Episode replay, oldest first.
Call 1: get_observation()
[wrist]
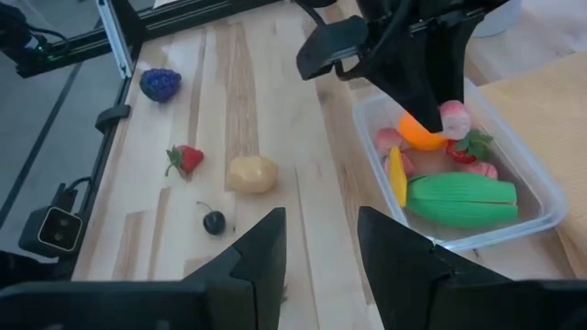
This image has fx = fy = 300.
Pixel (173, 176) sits 0.388 m from the camera.
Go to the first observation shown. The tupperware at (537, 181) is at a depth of 0.230 m.
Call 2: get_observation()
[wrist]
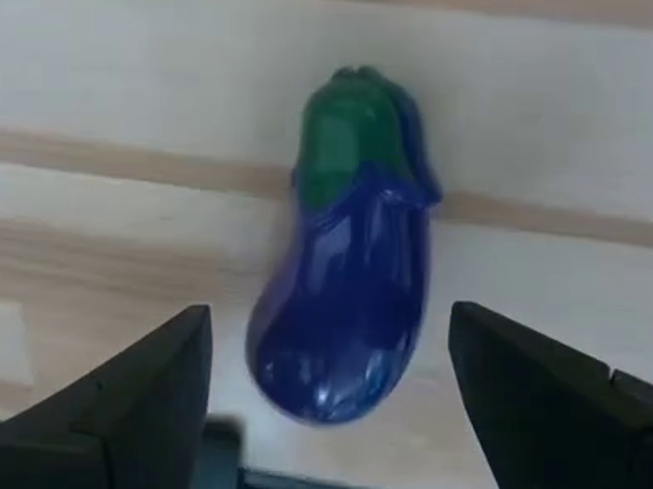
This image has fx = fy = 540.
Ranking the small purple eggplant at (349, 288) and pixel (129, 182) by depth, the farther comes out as pixel (129, 182).
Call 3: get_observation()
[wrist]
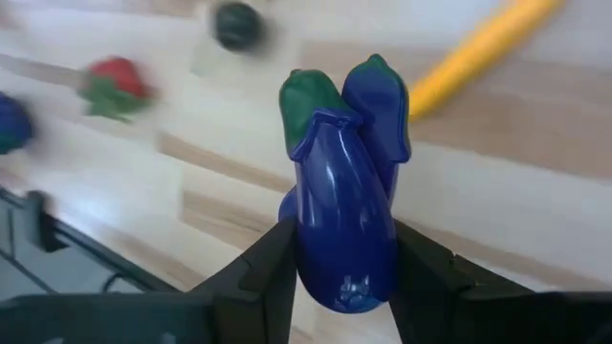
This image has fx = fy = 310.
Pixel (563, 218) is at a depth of 0.116 m.
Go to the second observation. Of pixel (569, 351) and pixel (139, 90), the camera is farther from pixel (139, 90).
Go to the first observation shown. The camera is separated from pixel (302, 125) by 0.386 m.
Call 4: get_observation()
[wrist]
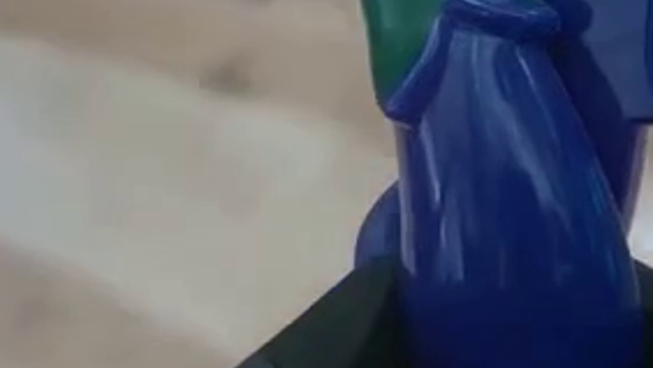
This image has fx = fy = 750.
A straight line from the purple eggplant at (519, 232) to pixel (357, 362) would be 0.022 m long.
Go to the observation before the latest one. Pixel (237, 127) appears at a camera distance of 0.180 m.
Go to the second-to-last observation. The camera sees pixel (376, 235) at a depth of 0.082 m.
